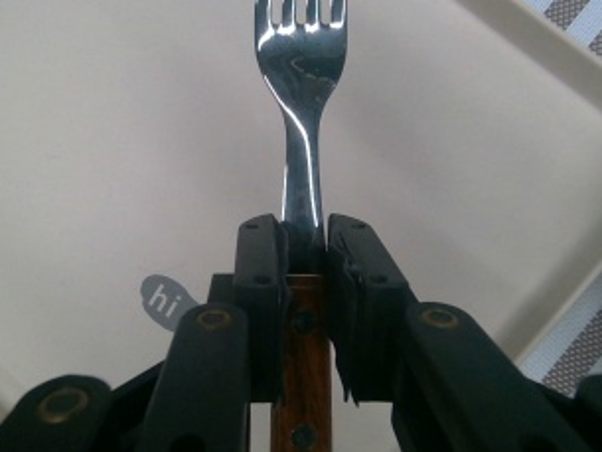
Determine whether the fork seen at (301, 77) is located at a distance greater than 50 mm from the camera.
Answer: Yes.
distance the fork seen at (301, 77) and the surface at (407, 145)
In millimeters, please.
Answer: 95 mm.
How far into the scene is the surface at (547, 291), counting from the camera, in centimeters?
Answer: 17.6 cm.
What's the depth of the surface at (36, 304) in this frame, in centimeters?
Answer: 17.7 cm.
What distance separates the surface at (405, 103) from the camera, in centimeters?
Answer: 18.4 cm.
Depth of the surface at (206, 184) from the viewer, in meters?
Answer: 0.181 m.
